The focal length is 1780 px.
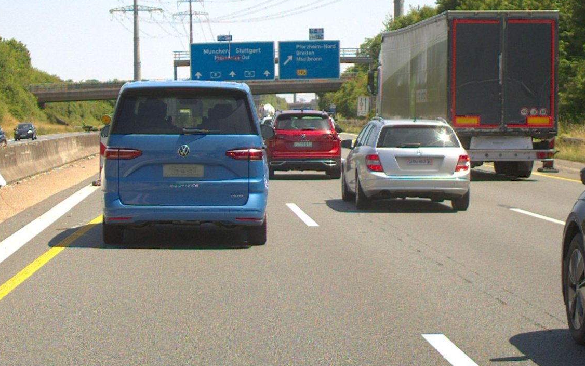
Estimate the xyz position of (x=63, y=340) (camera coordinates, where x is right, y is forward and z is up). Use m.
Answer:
(-1.51, 11.74, -1.03)

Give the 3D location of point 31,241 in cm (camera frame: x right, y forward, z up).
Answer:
(-299, 2037, -67)

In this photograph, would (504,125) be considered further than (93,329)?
Yes

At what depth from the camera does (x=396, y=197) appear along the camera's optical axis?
27.6 meters

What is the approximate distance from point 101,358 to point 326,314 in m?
3.00

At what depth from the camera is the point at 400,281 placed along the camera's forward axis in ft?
53.1

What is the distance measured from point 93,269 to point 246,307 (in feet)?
11.3

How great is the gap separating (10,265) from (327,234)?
583 cm

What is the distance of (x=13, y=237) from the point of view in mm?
21222

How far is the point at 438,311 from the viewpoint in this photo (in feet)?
45.3

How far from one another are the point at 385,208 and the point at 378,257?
9.19m

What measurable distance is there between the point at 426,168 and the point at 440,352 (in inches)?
620

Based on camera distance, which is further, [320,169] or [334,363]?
[320,169]

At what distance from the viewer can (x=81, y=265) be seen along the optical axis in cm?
1754

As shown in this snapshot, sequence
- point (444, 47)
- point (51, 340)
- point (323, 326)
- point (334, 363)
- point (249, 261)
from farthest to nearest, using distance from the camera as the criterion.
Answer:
point (444, 47) → point (249, 261) → point (323, 326) → point (51, 340) → point (334, 363)

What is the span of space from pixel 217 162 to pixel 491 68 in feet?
71.7

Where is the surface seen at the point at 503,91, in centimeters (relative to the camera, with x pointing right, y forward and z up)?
(476, 4048, 206)

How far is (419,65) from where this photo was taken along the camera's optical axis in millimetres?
49566

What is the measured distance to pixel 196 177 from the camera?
63.6 ft

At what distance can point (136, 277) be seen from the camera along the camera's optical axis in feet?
53.6

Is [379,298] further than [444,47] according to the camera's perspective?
No

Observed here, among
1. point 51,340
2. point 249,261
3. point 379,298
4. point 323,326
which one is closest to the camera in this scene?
point 51,340

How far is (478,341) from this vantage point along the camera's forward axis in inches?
471
